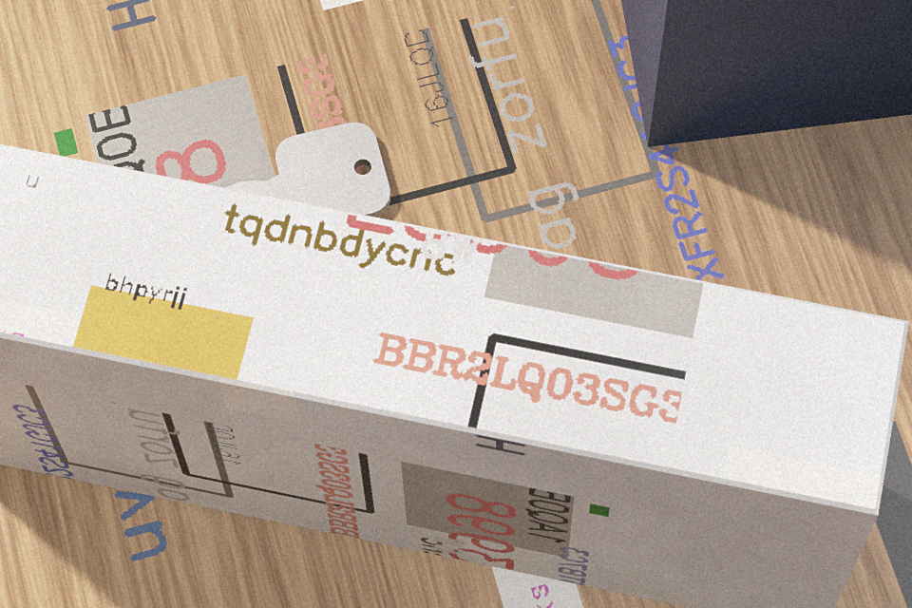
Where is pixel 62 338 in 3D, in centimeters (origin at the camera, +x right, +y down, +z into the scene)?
(-7.3, 0.6, 46.1)

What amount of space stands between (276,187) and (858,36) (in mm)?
134

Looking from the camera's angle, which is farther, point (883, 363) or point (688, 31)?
point (688, 31)

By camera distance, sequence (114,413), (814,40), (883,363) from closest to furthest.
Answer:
(883,363), (114,413), (814,40)

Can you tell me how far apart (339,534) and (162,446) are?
4.9 cm

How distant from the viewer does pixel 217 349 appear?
460 millimetres

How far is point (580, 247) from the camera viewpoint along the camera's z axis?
558 mm

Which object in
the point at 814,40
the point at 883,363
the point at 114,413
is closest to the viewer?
the point at 883,363

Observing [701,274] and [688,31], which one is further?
[701,274]

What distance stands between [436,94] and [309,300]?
0.122 meters

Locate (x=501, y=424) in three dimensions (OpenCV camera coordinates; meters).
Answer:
(0.008, 0.022, 0.454)

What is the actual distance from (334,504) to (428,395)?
0.212 ft

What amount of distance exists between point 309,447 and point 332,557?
5.5 cm

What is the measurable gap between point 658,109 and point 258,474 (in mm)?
124

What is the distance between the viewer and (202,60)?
57.7 centimetres

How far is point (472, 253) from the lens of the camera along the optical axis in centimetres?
46.7

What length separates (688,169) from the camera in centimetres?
56.5

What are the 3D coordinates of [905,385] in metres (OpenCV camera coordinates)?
(0.099, 0.018, 0.544)

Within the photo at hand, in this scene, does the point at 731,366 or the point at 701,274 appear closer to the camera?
the point at 731,366

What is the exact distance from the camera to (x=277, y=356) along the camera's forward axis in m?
0.459

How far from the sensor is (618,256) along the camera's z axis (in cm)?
55.7

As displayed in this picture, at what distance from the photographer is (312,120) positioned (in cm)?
57.1

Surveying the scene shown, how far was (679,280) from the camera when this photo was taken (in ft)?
1.523
